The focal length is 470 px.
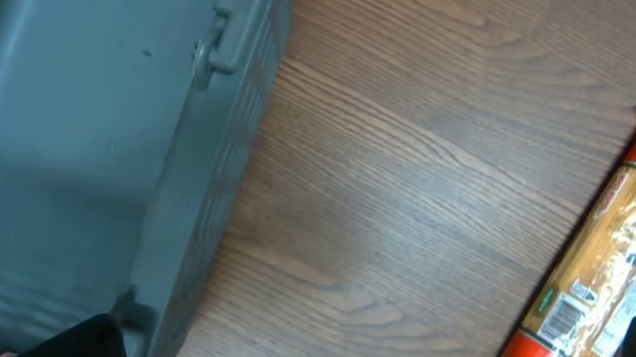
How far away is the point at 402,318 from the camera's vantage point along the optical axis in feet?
1.396

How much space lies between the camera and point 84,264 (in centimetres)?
42.6

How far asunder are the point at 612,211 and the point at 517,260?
94 mm

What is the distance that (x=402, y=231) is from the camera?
42.9 cm

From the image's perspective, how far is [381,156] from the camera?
432 millimetres

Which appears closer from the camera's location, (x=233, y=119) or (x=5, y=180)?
(x=233, y=119)

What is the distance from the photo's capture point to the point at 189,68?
0.426 meters

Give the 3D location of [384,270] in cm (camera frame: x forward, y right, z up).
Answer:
(42.8, 6.1, -8.4)

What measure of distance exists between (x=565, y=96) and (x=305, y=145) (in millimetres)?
251

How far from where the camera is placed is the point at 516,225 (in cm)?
42.4

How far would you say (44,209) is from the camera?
1.410 ft

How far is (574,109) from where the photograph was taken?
0.426 m

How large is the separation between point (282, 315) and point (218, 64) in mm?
311

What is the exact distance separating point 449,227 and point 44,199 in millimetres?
357

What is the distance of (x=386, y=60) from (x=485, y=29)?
3.91 inches

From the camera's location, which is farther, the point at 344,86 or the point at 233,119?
the point at 344,86

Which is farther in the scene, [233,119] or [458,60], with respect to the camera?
[458,60]

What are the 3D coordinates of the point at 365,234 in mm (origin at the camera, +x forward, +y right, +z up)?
(430, 44, -51)

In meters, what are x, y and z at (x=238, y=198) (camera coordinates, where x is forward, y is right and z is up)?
(0.438, -0.070, -0.018)

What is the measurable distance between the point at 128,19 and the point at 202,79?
311 mm

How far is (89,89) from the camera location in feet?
1.420
